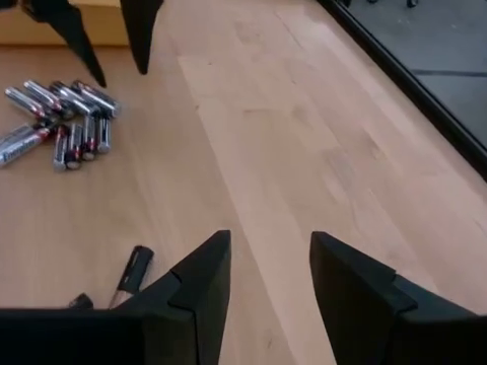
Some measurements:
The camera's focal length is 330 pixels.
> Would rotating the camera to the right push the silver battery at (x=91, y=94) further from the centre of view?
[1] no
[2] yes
2
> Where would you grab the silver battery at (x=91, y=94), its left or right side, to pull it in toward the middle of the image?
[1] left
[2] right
2
